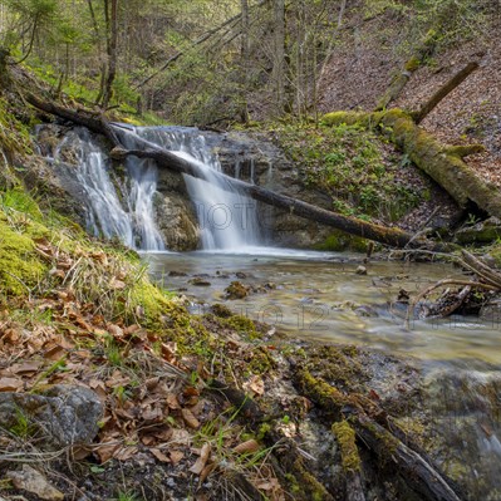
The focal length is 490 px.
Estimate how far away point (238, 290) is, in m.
5.551
